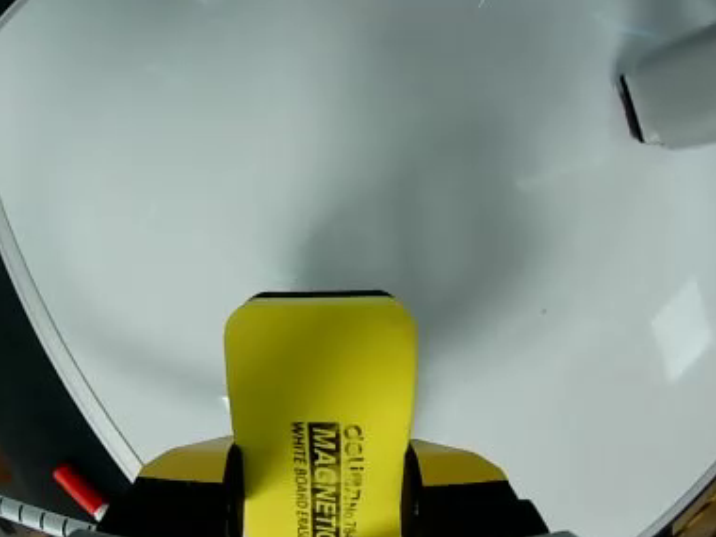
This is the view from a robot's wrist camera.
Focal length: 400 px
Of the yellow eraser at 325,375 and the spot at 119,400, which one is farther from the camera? That's the spot at 119,400.
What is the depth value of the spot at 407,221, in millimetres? 170 millimetres.
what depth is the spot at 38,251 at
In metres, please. Estimated at 0.169 metres.
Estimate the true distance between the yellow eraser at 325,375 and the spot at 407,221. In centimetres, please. I'd say 9.7 centimetres.
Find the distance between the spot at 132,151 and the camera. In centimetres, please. Roughly 16.7 centimetres.
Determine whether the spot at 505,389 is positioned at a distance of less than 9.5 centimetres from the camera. No
